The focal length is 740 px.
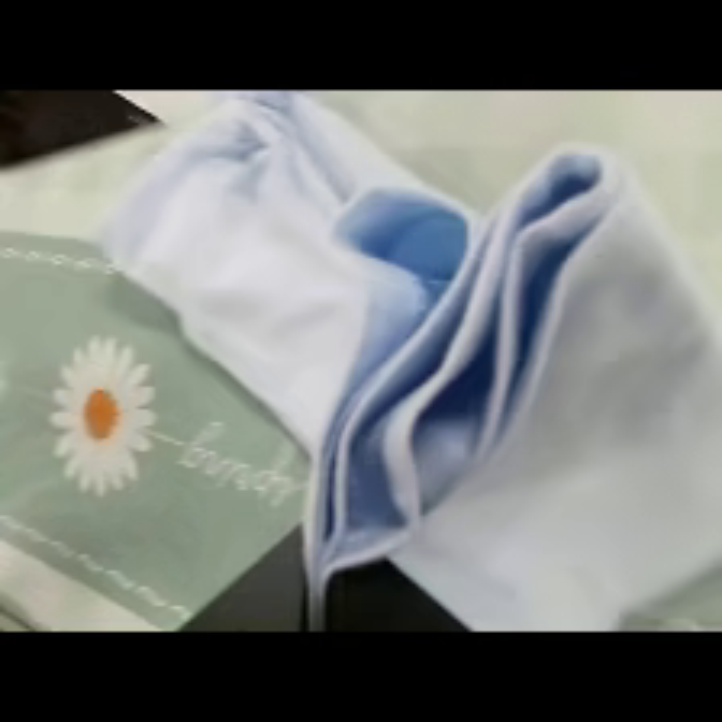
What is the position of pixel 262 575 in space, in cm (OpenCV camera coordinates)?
(-1.1, 3.6, 15.4)

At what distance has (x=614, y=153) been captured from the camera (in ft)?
1.17

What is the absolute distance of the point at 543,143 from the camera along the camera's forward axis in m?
0.37

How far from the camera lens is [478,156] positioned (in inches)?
15.41

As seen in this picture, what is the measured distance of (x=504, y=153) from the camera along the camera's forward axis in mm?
385

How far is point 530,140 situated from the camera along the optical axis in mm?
378

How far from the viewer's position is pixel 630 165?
35.1cm

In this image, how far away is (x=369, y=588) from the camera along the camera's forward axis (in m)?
0.15

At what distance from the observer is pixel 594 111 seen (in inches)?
14.37

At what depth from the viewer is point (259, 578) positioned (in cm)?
15.3
